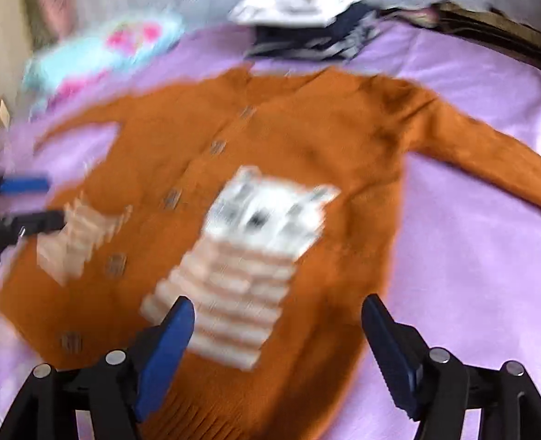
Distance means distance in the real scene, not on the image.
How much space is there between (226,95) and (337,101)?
13.6 centimetres

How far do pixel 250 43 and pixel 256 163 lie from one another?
0.481 m

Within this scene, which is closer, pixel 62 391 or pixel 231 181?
pixel 62 391

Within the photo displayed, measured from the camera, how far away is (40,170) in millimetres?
289

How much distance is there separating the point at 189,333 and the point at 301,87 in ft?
0.960

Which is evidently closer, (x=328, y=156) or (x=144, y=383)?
(x=144, y=383)

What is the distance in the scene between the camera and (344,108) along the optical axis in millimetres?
252

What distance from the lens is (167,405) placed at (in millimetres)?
102

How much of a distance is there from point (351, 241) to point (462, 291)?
70 mm

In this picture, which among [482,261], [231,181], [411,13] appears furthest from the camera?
[411,13]

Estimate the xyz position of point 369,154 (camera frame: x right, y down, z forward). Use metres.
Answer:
(0.076, -0.050, 0.205)

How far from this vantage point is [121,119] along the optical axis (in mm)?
331

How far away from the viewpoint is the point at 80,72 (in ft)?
1.581

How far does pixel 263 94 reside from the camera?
305 millimetres

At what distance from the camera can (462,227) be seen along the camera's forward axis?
5.95 inches

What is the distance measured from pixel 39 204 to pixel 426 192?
370mm

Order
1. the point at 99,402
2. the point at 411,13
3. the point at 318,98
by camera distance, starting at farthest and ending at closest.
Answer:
the point at 411,13 → the point at 318,98 → the point at 99,402

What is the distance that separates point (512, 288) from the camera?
115 mm

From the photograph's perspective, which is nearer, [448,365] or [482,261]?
[448,365]

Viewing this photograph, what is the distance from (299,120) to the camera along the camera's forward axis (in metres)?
0.245

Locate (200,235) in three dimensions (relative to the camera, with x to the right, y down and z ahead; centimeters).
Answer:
(-4.3, 1.0, 16.9)

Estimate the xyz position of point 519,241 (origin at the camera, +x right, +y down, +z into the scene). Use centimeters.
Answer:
(16.5, 1.3, 13.4)

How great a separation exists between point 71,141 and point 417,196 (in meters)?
0.428
